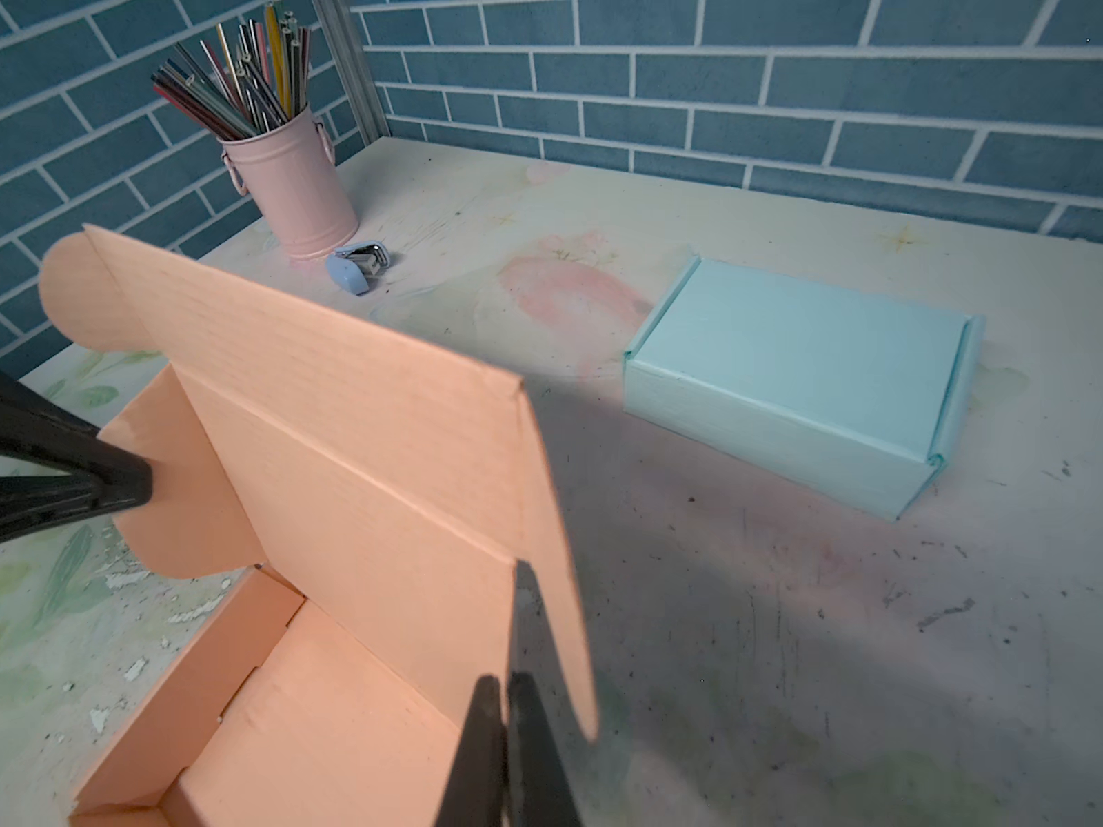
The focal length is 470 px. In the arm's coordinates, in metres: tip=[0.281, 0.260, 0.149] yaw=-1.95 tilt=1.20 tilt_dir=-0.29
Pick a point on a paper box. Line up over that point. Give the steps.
Paper box: at (343, 452)
Spot straight below the gripper: (563, 789)
Offset right in the picture ~ -0.036 m
Offset up in the picture ~ 0.052 m
Picture right, in the arm's axes = (cos(yaw), sin(yaw)) = (cos(-1.95), sin(-1.95)) = (-0.370, -0.929)
Picture up, in the arm's axes = (-sin(yaw), cos(yaw)) = (0.929, -0.370)
Move = offset right * picture right + offset up * picture up = -0.036 * (-0.370, -0.929) + 0.052 * (0.929, -0.370) = (0.062, 0.014) m
New position = tip + move = (0.281, 0.260) + (0.062, 0.014) = (0.343, 0.274) m
Length of the move = sqrt(0.062**2 + 0.014**2) = 0.064 m
Lined up to begin with (within 0.02 m)? 0.064 >= 0.02, so no
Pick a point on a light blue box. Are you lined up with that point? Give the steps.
Light blue box: at (812, 377)
Spot straight below the gripper: (563, 789)
Offset right in the picture ~ 0.150 m
Offset up in the picture ~ 0.157 m
Picture right, in the arm's axes = (cos(yaw), sin(yaw)) = (cos(-1.95), sin(-1.95)) = (-0.370, -0.929)
Picture up, in the arm's axes = (-sin(yaw), cos(yaw)) = (0.929, -0.370)
Move = offset right * picture right + offset up * picture up = 0.150 * (-0.370, -0.929) + 0.157 * (0.929, -0.370) = (0.090, -0.197) m
New position = tip + move = (0.281, 0.260) + (0.090, -0.197) = (0.371, 0.063) m
Length of the move = sqrt(0.090**2 + (-0.197)**2) = 0.217 m
Lined up (within 0.02 m)? 0.217 >= 0.02, so no
